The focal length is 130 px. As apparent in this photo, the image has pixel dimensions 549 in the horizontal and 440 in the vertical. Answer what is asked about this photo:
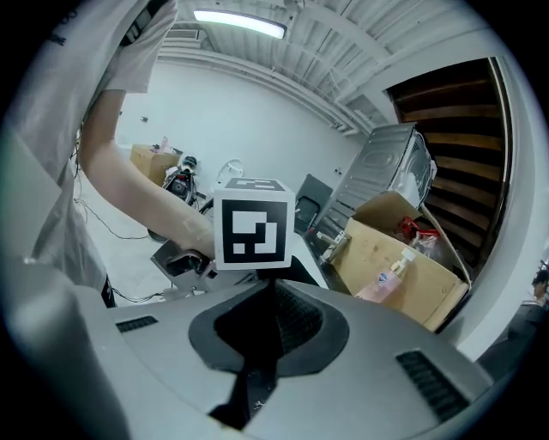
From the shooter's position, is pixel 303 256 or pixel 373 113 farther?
pixel 373 113

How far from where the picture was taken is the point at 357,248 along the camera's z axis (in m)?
0.478

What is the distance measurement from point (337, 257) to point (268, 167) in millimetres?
2091

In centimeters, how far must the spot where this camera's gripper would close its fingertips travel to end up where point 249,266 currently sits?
2.0

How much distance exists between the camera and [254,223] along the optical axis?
0.096 meters

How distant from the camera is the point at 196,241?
12.3 cm

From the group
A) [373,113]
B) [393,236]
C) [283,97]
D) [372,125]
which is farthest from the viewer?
[283,97]

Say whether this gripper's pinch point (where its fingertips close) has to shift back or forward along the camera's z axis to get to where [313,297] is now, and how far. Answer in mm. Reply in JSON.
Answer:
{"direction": "back", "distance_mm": 31}

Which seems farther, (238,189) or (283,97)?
(283,97)

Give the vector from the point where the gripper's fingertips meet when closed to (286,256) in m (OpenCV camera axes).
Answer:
(0.017, -0.020, -0.001)

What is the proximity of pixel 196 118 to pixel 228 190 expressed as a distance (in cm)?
290.9

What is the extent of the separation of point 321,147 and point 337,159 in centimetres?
43.4

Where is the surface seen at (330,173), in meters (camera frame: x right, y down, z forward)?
(1.152, -0.905, 2.456)

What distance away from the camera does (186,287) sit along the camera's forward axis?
121 millimetres

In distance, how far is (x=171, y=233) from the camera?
0.398ft

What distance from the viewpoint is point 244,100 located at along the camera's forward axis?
1858mm

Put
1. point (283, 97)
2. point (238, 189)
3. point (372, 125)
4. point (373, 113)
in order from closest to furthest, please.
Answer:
point (238, 189) → point (373, 113) → point (372, 125) → point (283, 97)

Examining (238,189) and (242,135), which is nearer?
(238,189)

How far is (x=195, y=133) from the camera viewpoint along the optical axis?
1942 mm

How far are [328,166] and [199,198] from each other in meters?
2.647

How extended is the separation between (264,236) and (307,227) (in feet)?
8.644

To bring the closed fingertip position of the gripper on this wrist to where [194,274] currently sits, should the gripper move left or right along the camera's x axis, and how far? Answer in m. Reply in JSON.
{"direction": "left", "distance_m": 0.078}

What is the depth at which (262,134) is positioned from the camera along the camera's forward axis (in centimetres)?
210.1

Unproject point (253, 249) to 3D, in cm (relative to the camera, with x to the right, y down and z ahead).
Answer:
(-1.6, 2.5, 9.9)

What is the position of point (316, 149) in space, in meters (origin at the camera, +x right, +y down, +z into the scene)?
(0.825, -1.325, 2.280)

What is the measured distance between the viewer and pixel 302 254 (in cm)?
60.0

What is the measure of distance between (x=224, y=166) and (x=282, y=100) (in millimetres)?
1666
